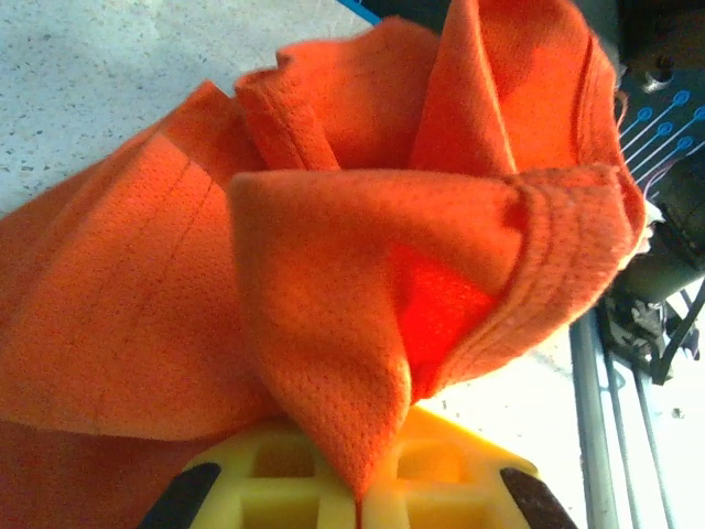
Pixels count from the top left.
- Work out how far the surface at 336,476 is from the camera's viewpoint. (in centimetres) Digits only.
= 6.0
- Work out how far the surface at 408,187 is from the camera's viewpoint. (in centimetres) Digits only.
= 5.9
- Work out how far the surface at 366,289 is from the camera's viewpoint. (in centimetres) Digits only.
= 6.3
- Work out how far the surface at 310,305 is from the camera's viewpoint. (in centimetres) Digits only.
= 6.3
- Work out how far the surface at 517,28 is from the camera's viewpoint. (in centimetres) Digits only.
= 11.9
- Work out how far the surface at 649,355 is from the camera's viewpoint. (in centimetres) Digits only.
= 35.5
